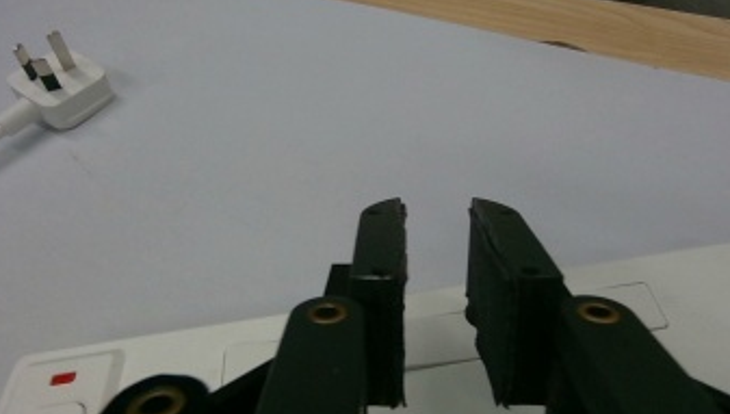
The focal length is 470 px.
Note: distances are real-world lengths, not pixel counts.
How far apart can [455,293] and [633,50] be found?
221 millimetres

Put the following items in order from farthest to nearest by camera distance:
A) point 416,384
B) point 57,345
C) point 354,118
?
point 354,118
point 57,345
point 416,384

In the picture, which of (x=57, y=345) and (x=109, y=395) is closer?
(x=109, y=395)

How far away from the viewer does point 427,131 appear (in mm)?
213

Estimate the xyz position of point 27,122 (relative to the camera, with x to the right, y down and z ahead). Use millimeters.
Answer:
(-164, -41, 240)

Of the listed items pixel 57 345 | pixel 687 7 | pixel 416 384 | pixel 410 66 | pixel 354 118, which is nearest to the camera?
pixel 416 384

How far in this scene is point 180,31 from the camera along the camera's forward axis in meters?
0.303

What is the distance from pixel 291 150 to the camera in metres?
0.216

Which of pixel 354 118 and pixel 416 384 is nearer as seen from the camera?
pixel 416 384

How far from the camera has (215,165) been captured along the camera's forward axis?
0.710 ft

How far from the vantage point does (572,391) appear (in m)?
0.064

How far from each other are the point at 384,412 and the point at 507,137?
133 millimetres

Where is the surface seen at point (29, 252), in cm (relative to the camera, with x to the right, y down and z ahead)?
(-13.5, 1.8, 19.7)

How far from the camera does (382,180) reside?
0.645ft

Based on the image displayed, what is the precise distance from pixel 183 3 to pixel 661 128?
0.998 ft

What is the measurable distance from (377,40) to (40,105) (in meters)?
0.173

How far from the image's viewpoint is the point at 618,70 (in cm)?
22.3

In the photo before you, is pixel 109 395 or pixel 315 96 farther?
pixel 315 96

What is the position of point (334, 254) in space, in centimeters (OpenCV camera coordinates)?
(-1.1, 1.8, 17.5)

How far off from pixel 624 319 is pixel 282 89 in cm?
21.4

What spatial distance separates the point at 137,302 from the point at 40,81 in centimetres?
14.3

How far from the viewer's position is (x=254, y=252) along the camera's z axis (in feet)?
0.594

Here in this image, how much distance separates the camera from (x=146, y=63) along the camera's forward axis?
28.3 cm
